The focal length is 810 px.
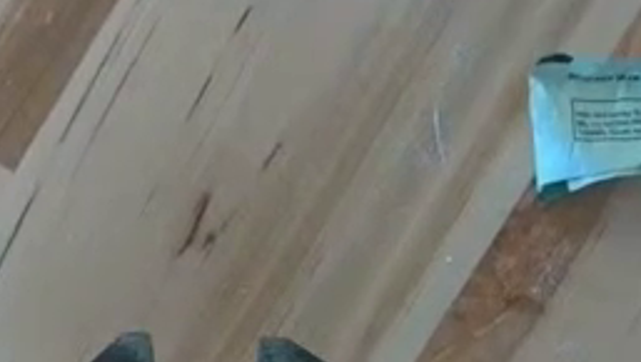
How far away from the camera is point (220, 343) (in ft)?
0.53

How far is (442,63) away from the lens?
0.17 m

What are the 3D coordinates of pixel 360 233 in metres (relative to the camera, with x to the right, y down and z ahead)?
(0.007, 0.011, 0.166)

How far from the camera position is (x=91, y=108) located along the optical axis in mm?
160

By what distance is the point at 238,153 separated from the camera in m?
0.16

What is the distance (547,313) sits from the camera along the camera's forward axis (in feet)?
0.56

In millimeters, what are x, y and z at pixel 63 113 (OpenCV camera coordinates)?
(-52, -14, 159)

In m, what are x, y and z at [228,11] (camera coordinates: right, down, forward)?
(-0.019, -0.034, 0.165)

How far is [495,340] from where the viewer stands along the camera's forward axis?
6.65 inches

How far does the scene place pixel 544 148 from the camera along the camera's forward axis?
0.16 m

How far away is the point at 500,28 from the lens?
172 millimetres

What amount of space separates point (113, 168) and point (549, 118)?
0.08 m

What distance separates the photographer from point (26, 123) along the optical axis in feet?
0.52

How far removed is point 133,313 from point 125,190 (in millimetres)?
25

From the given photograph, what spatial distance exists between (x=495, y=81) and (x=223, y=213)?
0.06m

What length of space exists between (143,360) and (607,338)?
0.11 meters

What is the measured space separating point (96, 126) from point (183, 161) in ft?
0.06

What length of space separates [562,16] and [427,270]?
2.20 inches
